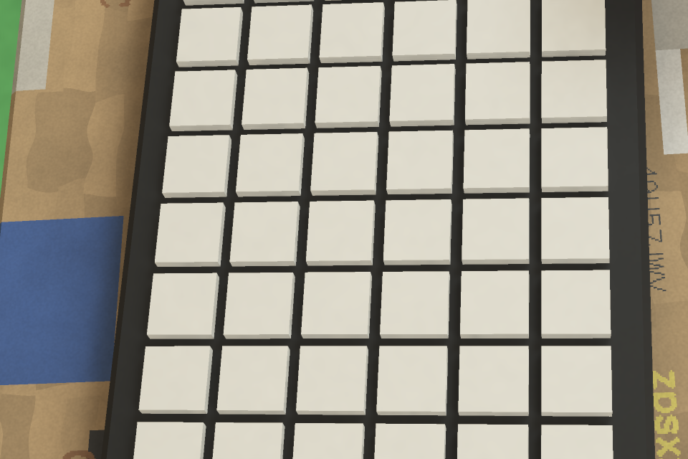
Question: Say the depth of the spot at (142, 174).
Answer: approx. 16.0 inches

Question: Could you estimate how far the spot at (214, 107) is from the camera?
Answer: approx. 16.1 inches

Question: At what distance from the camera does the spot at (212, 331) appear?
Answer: approx. 15.1 inches

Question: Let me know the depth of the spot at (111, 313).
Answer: approx. 16.0 inches

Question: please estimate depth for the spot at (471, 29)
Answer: approx. 16.0 inches

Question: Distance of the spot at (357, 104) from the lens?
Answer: approx. 15.8 inches

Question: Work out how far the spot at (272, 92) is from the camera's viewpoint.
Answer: approx. 16.0 inches

